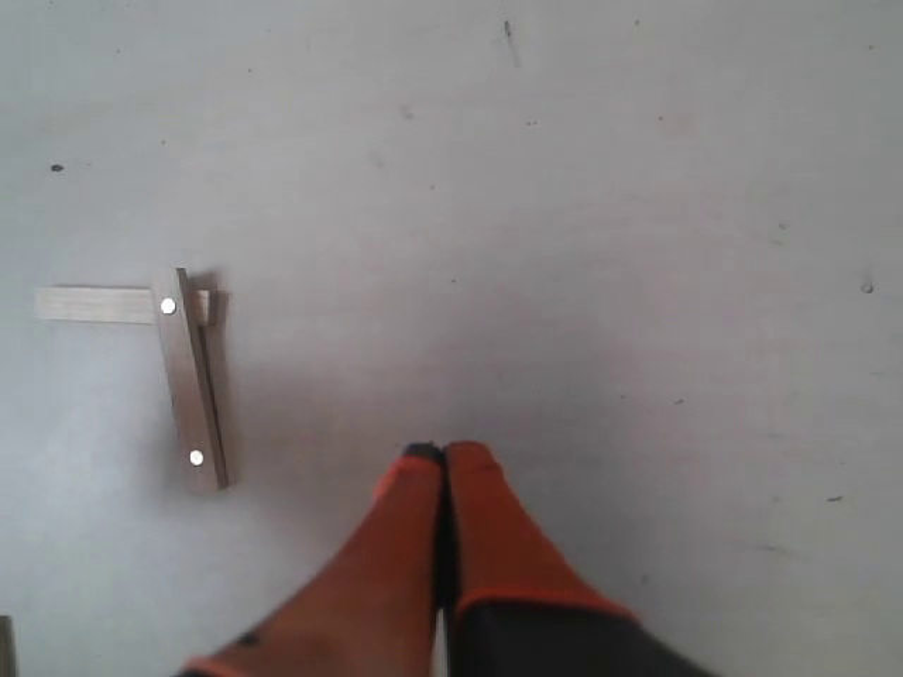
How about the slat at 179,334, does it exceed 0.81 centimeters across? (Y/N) Y
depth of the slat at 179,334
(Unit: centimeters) 33.9 centimeters
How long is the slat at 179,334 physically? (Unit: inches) 4.2 inches
